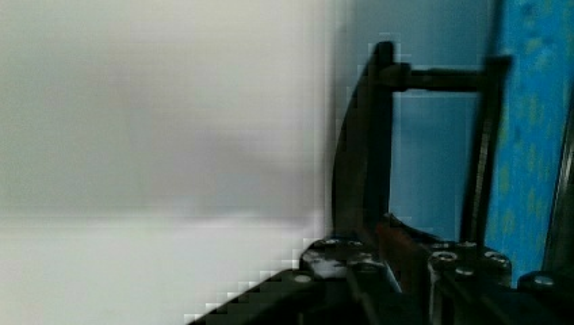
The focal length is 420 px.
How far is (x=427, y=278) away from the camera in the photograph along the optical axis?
0.12 meters

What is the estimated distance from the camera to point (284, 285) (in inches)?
4.03

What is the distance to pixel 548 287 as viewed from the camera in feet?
0.35

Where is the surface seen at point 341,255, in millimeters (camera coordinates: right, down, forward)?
(15, 30, 128)

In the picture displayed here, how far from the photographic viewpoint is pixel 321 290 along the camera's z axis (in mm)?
105

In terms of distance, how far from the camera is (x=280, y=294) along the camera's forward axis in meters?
0.10

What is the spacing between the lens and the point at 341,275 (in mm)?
114

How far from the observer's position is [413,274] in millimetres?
127

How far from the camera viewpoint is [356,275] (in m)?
0.11

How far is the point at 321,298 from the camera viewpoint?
0.344 feet
